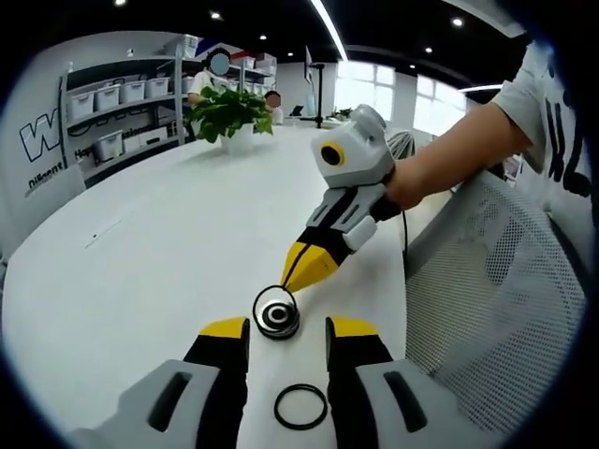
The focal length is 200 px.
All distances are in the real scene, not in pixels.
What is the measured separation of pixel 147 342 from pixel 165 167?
0.751m

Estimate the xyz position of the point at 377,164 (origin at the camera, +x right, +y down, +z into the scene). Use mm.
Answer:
(77, -62, 170)

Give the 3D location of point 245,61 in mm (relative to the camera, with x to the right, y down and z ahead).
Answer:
(-924, -3055, 2564)

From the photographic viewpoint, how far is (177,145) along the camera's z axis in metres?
2.222

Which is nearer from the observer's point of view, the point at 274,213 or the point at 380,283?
the point at 380,283

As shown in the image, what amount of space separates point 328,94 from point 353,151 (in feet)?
17.997

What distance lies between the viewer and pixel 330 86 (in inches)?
165.86

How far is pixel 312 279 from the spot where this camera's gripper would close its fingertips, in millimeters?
57

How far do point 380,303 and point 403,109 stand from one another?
220.37 inches

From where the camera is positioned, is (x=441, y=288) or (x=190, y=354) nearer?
(x=190, y=354)

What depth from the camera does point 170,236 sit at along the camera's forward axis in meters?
0.303

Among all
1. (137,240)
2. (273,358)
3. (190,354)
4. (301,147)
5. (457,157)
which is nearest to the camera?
(190,354)

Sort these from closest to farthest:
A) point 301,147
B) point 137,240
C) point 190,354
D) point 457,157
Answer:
point 190,354, point 457,157, point 137,240, point 301,147

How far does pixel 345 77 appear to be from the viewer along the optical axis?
13.036 ft

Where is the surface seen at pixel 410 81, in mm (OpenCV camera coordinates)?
(2965, -3834, 3454)

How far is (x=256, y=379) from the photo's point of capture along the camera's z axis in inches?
5.45

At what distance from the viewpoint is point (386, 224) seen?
1.169 ft

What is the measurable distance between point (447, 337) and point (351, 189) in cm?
20.6

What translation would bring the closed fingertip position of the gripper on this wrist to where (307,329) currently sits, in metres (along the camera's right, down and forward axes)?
(0.008, 0.045, 0.071)

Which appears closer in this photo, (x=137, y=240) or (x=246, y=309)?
(x=246, y=309)

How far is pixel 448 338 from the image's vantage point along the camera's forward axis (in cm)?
14.6

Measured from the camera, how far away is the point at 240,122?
2.166ft

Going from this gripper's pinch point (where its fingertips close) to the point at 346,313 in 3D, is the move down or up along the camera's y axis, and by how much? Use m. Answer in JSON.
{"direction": "down", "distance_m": 0.036}

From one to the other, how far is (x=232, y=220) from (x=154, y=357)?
264 millimetres

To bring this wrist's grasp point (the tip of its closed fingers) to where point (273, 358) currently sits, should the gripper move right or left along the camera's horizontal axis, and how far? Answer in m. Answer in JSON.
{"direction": "left", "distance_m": 0.025}

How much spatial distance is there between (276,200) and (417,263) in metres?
0.298

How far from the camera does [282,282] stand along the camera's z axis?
0.592 feet
